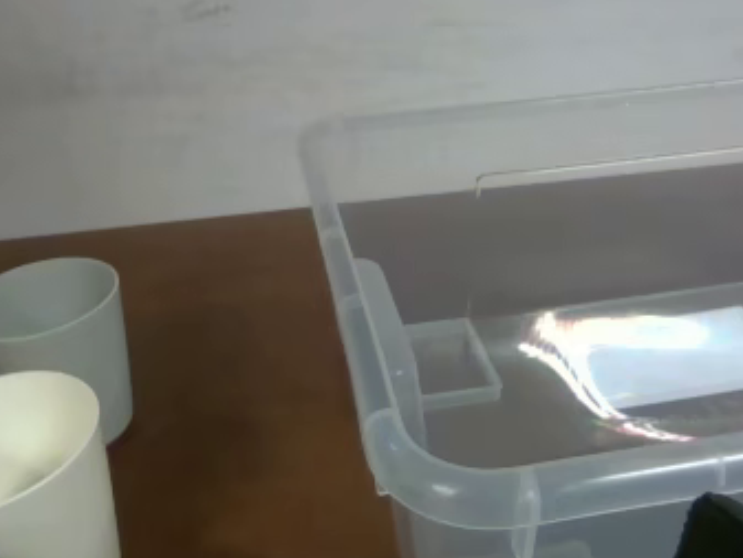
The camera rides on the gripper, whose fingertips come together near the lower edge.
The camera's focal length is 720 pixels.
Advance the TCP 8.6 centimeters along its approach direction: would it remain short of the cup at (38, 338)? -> Yes.
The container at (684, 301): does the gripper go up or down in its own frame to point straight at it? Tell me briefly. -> Move the gripper down.
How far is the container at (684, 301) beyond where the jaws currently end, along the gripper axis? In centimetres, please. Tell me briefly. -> About 32.7 centimeters.
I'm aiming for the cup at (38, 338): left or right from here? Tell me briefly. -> Going by the photo, left.
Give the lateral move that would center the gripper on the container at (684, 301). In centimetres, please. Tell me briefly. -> About 21.1 centimeters to the right.
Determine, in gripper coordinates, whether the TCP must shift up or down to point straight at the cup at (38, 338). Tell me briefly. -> Go down.
